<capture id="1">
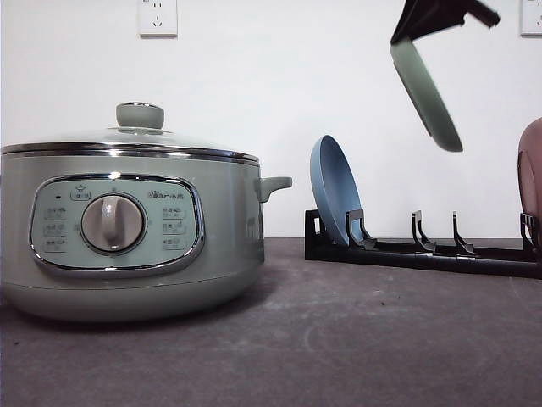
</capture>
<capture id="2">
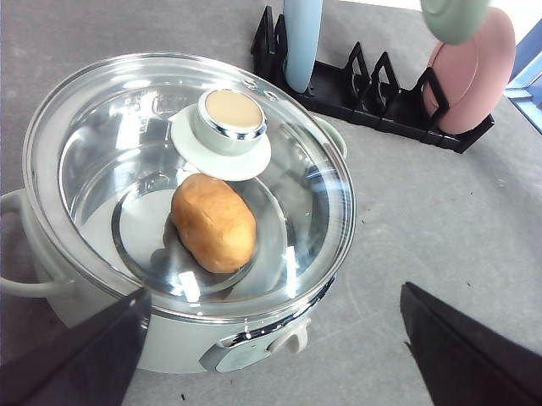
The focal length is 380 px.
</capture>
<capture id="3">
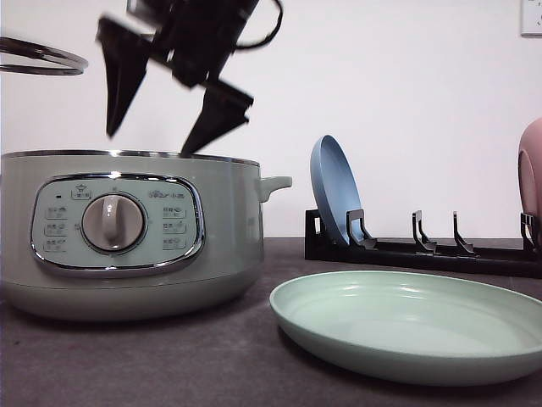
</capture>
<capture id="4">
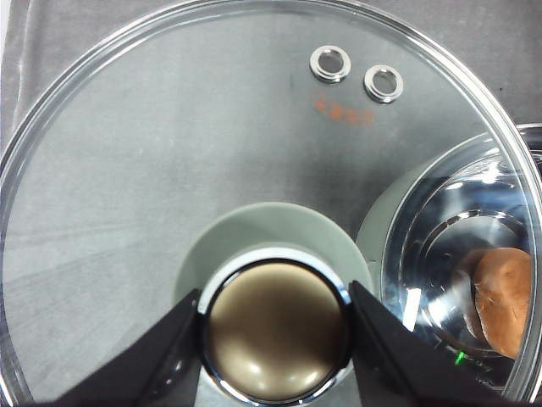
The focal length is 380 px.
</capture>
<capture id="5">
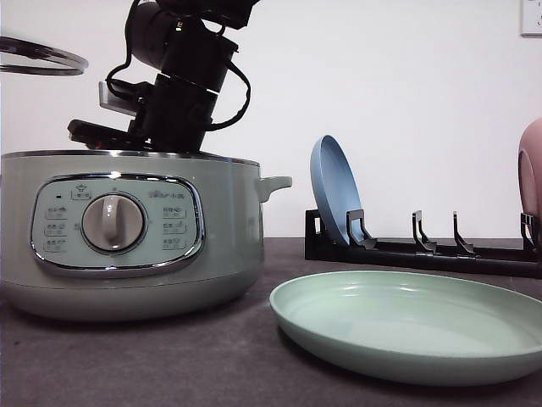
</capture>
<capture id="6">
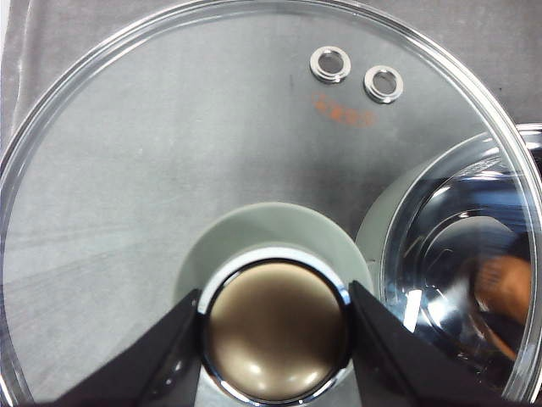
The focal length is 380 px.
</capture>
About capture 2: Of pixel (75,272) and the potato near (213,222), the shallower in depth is pixel (75,272).
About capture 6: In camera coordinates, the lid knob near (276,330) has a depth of 10cm.
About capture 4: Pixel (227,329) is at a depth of 10cm.
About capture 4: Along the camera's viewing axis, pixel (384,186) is 43cm out.
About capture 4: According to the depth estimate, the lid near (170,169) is 45cm from the camera.
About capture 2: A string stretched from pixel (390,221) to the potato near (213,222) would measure 31cm.
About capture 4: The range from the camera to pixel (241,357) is 10cm.
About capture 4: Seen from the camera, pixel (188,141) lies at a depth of 45cm.
